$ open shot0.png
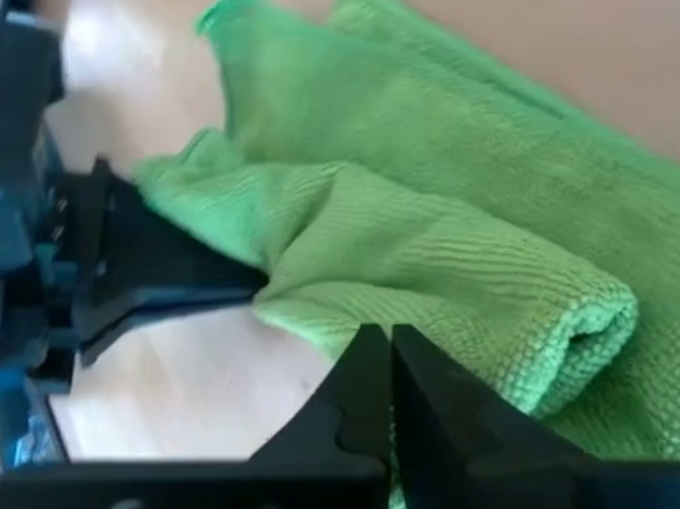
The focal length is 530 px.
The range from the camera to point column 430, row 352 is 3.5 inches.
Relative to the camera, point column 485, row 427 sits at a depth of 2.5 inches.
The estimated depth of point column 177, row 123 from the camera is 11.1 inches.
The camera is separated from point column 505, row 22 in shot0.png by 5.6 inches.
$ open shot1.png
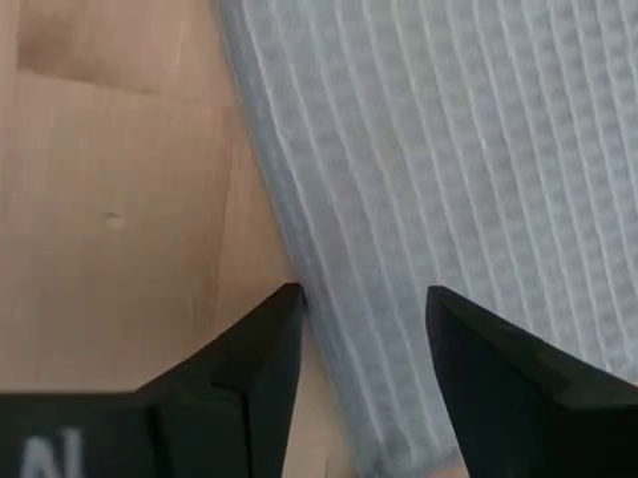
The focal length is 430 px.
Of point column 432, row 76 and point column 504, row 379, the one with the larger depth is point column 432, row 76.
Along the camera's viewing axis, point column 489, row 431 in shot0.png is 2.5 inches out.
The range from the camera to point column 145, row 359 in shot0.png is 13.4 inches.
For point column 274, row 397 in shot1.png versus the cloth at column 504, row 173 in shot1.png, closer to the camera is point column 274, row 397 in shot1.png.
